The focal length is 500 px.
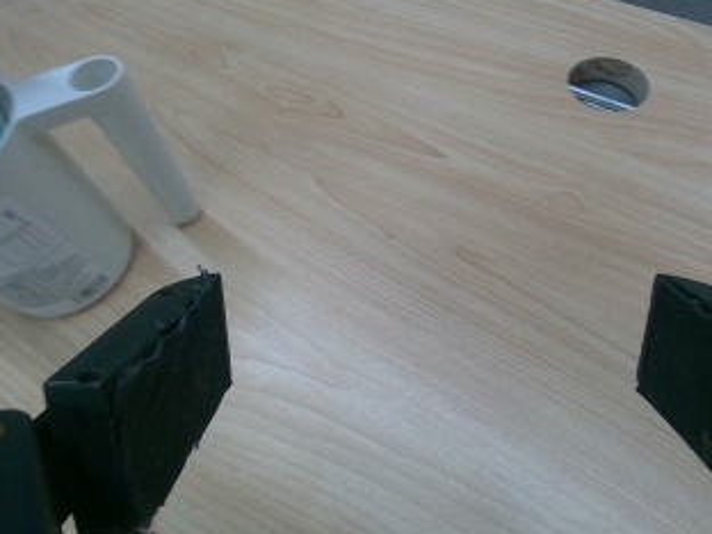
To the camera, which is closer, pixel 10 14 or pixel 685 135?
pixel 685 135

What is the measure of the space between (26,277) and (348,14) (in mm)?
272

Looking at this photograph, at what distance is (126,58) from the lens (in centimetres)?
36.5

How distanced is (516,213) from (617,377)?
9.7 centimetres

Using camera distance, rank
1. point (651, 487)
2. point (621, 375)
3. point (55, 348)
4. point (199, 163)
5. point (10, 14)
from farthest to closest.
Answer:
1. point (10, 14)
2. point (199, 163)
3. point (55, 348)
4. point (621, 375)
5. point (651, 487)

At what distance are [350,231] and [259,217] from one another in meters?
0.05

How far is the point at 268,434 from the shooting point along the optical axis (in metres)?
0.22

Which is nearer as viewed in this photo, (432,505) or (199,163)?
(432,505)

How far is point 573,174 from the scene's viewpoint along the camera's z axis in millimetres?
270

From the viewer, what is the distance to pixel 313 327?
24.6 centimetres

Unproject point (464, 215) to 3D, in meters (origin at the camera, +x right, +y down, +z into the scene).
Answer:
(0.059, -0.028, 0.266)

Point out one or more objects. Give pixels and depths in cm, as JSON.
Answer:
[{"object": "cup", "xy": [17, 238], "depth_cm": 21.1}]

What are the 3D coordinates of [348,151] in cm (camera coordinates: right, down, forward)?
(-0.4, -6.9, 29.8)

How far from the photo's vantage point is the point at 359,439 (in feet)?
0.72

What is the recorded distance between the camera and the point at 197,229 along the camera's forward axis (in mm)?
284

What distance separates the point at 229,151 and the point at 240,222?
5.4cm

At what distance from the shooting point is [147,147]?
23.2 cm

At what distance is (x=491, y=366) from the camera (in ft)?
0.74
